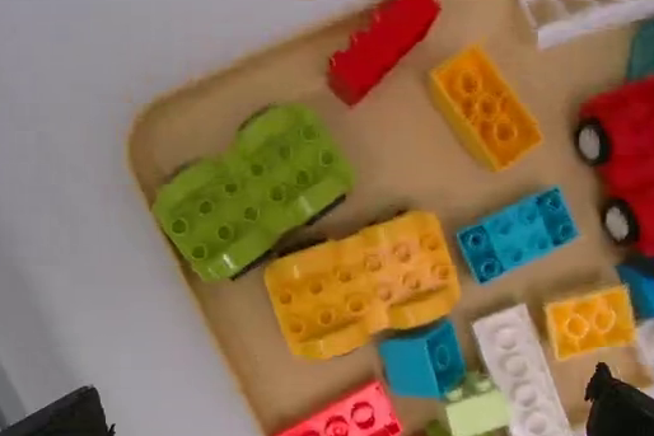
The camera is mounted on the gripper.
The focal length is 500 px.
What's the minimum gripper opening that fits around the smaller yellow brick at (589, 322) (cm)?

3.2

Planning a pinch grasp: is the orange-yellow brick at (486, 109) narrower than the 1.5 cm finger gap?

Nope

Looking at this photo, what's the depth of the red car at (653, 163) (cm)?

27.2

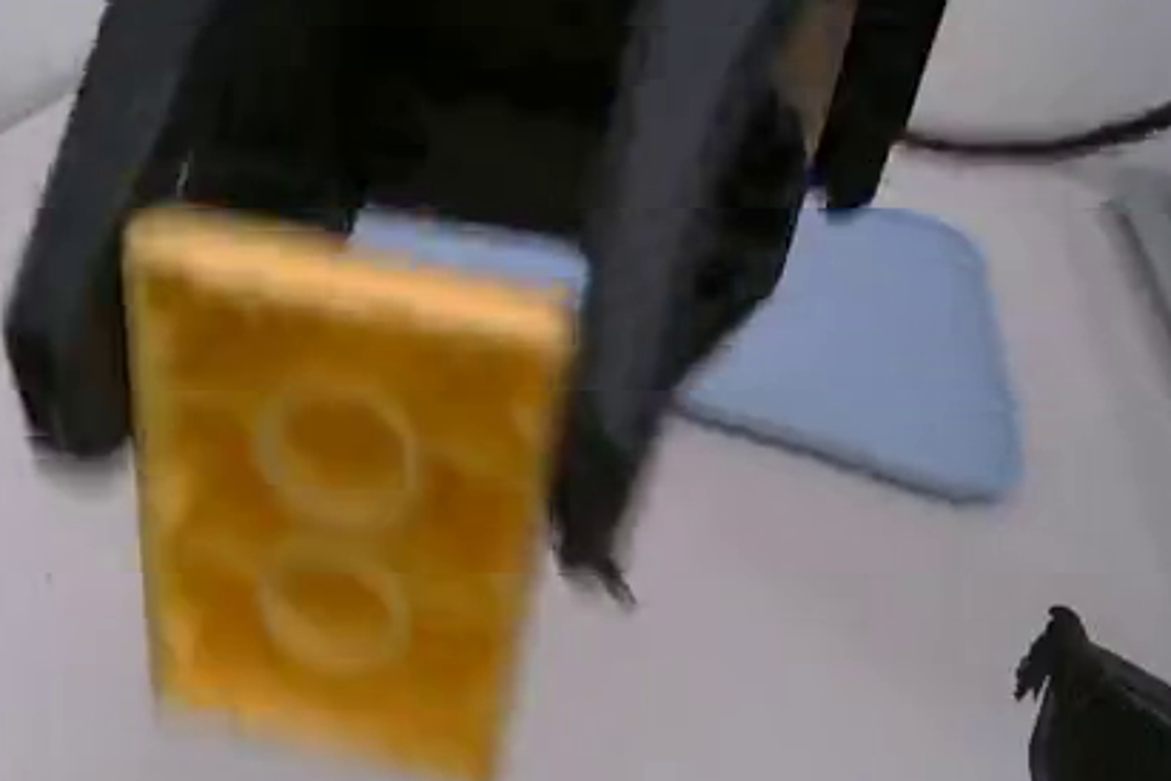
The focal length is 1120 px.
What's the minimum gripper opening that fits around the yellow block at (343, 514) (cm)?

2.9

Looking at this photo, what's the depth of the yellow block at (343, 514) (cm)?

7.6

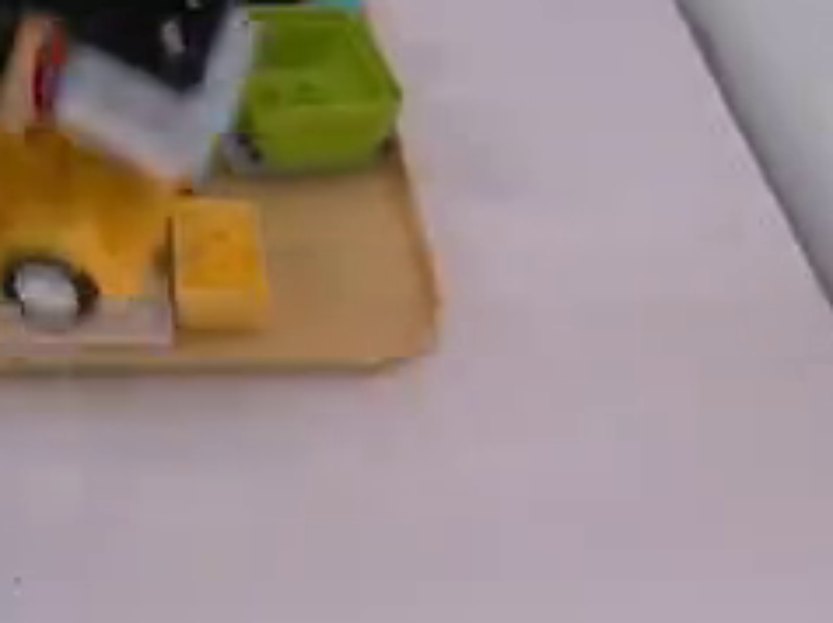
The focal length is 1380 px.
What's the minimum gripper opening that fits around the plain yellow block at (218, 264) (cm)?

3.5

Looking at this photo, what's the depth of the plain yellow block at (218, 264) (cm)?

49.7

